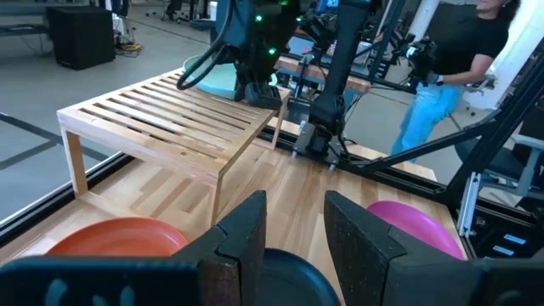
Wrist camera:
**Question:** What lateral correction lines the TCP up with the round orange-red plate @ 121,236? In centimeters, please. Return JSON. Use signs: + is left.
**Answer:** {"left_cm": 24.3}

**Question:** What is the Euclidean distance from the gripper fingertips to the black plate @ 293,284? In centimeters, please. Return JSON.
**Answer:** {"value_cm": 36.3}

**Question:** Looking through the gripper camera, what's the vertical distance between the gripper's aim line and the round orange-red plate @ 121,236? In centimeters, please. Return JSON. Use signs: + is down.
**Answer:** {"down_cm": 20.4}

